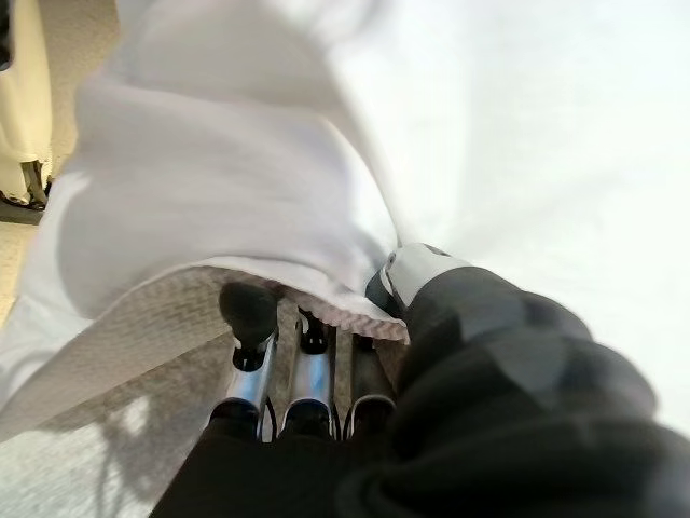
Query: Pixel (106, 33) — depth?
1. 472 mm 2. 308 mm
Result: 1. 472 mm
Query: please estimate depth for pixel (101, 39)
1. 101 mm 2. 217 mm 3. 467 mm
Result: 3. 467 mm
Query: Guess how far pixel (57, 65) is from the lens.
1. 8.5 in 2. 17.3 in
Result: 2. 17.3 in
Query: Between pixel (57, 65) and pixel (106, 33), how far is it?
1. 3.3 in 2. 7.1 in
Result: 1. 3.3 in
